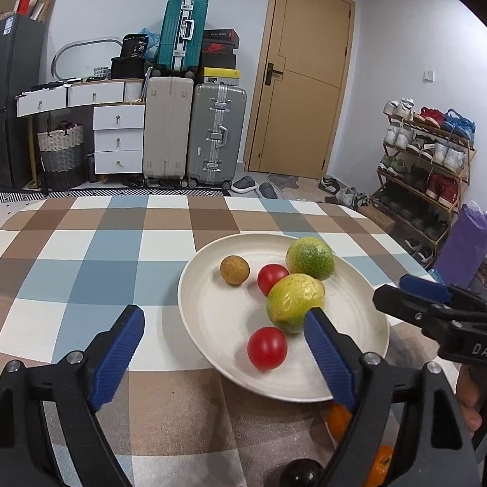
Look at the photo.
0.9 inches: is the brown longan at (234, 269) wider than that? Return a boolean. True
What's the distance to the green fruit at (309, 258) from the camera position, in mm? The camera is 262 millimeters from the green fruit at (309, 258).
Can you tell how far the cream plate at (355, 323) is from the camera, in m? 0.236 meters from the camera.
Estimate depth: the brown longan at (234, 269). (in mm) About 260 millimeters.
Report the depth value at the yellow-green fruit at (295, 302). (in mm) Looks like 196 millimeters.
